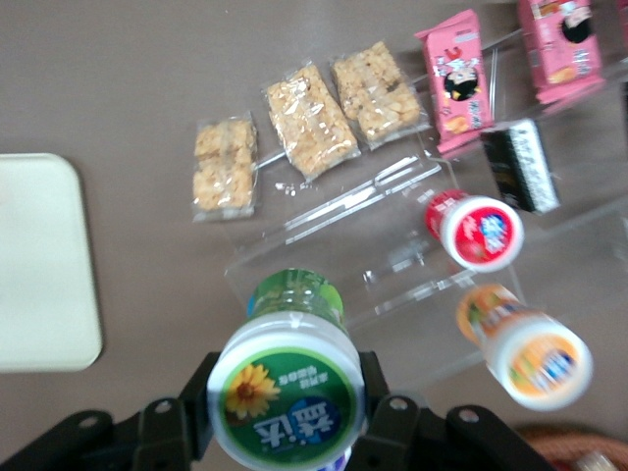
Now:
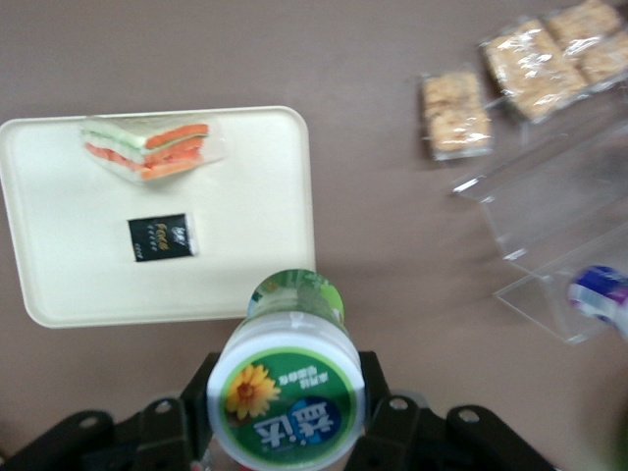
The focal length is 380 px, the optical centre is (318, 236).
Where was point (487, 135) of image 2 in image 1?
[244, 196]
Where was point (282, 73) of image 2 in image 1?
[52, 117]
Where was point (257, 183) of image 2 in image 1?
[34, 231]
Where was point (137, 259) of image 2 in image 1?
out of view
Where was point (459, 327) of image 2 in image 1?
hidden
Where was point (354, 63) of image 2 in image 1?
[128, 108]
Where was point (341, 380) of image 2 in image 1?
moved
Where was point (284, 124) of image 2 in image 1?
[57, 171]
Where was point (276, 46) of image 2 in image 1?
[43, 88]
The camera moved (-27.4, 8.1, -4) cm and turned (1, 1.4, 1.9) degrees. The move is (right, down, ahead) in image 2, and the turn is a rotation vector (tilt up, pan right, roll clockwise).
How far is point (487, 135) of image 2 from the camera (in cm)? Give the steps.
In image 1: (244, 196)
Lens distortion: small
Corrected for the turn = (244, 196) rotated by (-1, -1.4, -1.9) degrees = (233, 205)
Parallax in x = 233 - 487 = -254 px
Pixels from centre = 233 - 318 = -85 px
Depth = (focal length * move right - pixels from centre * move ahead) / parallax = (380 * (-27.4) - (-85) * (-4)) / (-254) = (-10412 - 340) / (-254) = -10752 / (-254) = 42.3 cm
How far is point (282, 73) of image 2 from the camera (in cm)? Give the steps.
In image 1: (52, 117)
Lens distortion: small
Corrected for the turn = (52, 117) rotated by (-1, -1.4, -1.9) degrees = (36, 131)
Parallax in x = 36 - 282 = -246 px
Pixels from centre = 36 - 318 = -282 px
Depth = (focal length * move right - pixels from centre * move ahead) / parallax = (380 * (-27.4) - (-282) * (-4)) / (-246) = (-10412 - 1128) / (-246) = -11540 / (-246) = 46.9 cm
